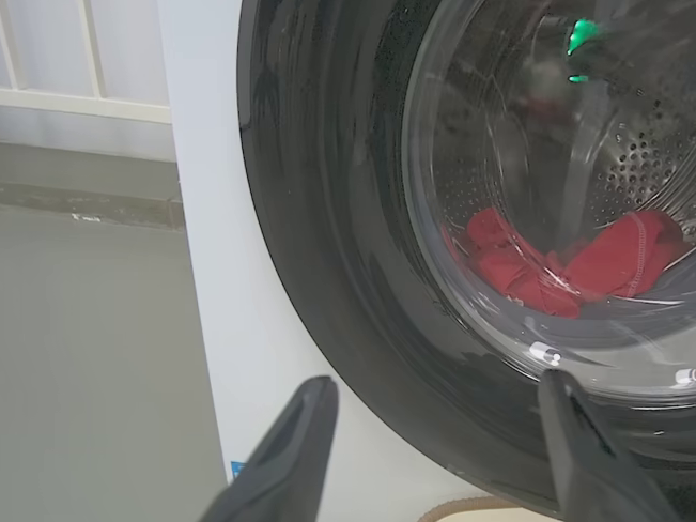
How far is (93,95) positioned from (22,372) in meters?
0.542

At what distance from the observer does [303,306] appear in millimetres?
362

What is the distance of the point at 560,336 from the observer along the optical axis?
1.268 ft

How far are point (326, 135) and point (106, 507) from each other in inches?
19.07

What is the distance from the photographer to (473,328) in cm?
36.9

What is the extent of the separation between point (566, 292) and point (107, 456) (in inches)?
21.42

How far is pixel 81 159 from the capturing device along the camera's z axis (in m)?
1.196

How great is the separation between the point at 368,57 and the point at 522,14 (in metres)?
0.099

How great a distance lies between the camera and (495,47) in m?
0.322

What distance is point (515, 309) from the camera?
1.272ft

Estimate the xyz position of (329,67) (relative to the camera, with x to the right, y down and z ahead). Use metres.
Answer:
(-0.009, -0.105, 0.300)

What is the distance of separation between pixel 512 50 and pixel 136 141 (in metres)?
0.989

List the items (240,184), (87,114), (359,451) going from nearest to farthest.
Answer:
1. (240,184)
2. (359,451)
3. (87,114)

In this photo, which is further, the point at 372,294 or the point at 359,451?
the point at 359,451

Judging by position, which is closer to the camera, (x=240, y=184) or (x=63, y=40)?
(x=240, y=184)

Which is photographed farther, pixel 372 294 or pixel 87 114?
pixel 87 114

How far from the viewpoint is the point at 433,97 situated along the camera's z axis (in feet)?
1.077

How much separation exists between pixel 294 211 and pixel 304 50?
3.58 inches

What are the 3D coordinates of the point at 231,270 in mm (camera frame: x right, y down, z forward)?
(-80, 7, 390)

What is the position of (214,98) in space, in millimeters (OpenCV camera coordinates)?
(-77, -95, 335)

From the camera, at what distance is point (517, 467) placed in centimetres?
34.9

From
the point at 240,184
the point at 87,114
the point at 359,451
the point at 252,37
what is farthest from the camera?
the point at 87,114

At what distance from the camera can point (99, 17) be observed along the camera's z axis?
98.5 cm
